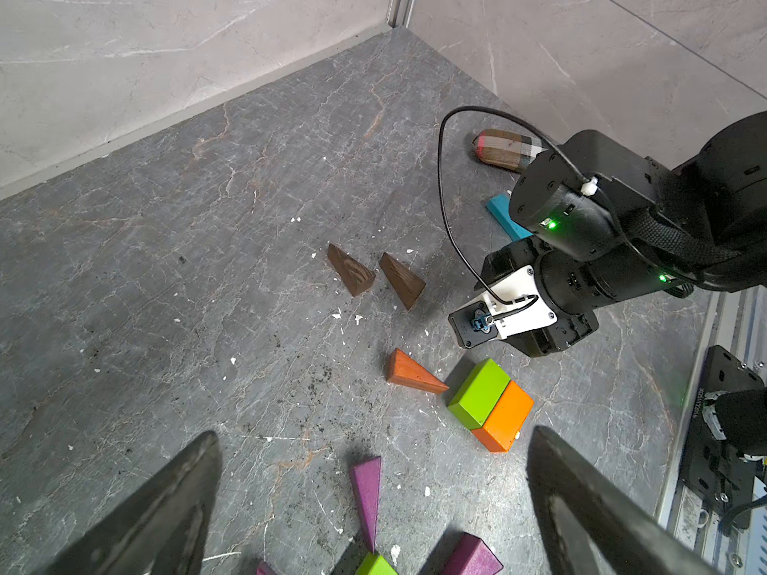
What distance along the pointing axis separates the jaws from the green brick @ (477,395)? 6.9 inches
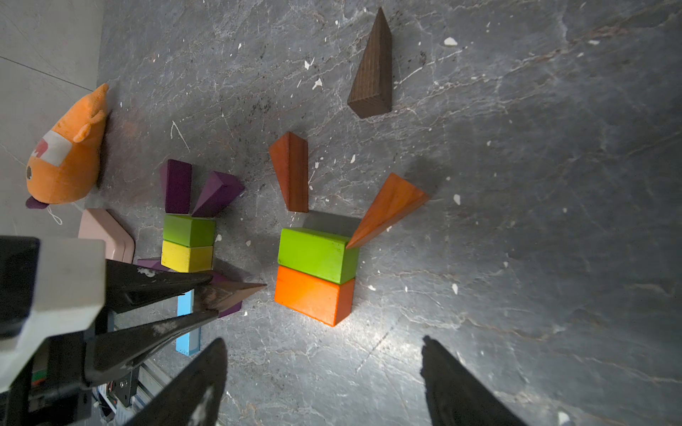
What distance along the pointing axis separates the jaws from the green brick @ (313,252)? 3.6 inches
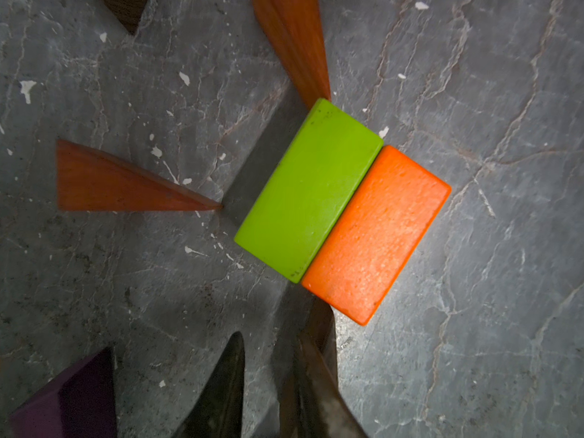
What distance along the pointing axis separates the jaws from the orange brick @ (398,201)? 0.7 inches
